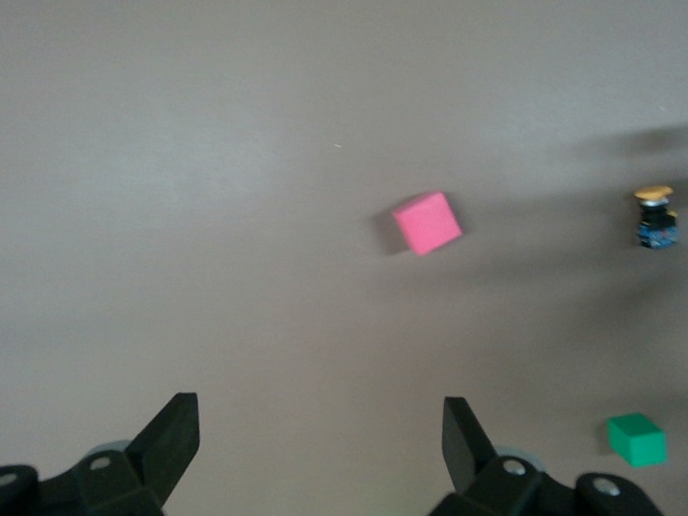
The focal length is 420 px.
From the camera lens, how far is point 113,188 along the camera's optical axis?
0.552 meters

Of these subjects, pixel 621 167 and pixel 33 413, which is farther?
pixel 33 413

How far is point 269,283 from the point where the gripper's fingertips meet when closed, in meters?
0.430

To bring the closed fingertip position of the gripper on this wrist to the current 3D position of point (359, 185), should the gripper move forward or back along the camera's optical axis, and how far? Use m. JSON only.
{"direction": "forward", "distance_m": 0.395}

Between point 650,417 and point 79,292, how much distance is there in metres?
0.866

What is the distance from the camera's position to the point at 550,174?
0.563 m

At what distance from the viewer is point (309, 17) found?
20.42 inches

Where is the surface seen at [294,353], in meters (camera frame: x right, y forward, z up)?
(-0.077, 0.602, -0.131)

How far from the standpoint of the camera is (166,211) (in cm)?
56.0

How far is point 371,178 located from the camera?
55.8 centimetres

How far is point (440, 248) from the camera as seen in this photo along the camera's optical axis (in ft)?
1.895

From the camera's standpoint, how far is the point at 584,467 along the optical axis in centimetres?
64.8

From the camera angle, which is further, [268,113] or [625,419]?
[625,419]

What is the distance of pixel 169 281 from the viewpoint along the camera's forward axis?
22.74 inches

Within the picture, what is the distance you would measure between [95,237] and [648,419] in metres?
0.857

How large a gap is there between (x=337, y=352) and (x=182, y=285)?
237 mm

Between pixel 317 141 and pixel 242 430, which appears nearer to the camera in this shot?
pixel 317 141

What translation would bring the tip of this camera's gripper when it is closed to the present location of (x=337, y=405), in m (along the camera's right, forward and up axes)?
(-0.005, 0.455, -0.151)

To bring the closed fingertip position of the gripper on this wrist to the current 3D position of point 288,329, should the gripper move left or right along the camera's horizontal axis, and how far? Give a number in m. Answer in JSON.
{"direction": "left", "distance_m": 0.073}

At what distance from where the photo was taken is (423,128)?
547 mm

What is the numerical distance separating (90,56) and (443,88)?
1.477ft

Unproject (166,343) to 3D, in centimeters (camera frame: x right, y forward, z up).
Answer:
(-26.0, 59.5, -11.6)

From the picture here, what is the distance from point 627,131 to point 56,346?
2.780ft

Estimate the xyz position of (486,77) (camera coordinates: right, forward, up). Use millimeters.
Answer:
(180, 537, 240)

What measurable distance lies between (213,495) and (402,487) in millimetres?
295
